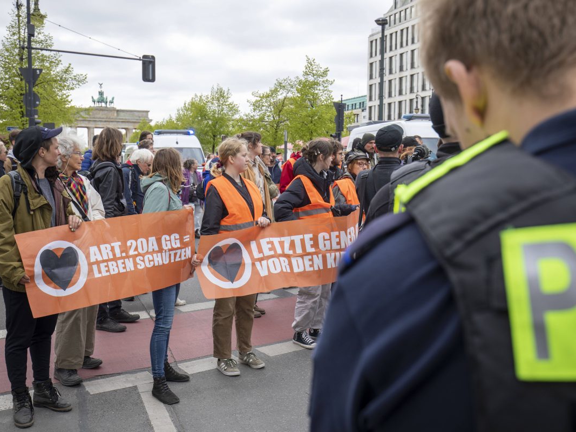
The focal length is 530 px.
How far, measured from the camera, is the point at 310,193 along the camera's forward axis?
19.2ft

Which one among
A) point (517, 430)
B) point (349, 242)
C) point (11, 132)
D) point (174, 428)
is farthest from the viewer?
point (11, 132)

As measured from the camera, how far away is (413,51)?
7297cm

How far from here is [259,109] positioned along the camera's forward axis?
41.4 meters

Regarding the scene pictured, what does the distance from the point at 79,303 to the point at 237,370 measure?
1553 mm

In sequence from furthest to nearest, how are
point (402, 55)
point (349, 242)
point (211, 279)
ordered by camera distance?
1. point (402, 55)
2. point (349, 242)
3. point (211, 279)

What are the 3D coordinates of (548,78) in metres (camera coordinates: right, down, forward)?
(0.39, -0.21, 0.80)

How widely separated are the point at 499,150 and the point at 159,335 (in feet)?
13.2

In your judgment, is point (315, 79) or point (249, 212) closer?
point (249, 212)

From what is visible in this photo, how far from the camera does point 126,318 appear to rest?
649 centimetres

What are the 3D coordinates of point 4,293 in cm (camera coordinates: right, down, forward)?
(-222, 61, 410)

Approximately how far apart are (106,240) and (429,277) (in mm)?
4400

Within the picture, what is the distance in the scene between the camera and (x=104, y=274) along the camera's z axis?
471 cm

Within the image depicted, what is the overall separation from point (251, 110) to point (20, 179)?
3869cm

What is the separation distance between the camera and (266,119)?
4135 centimetres

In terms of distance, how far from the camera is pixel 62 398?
4.25 meters

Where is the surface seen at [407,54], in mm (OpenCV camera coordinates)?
(17055, -23047, 75899)

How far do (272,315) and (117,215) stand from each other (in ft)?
7.82

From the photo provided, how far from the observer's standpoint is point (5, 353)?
395 cm

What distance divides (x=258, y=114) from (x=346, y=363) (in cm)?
4157

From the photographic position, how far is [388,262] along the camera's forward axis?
2.59 ft

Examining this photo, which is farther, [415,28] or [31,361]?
[31,361]
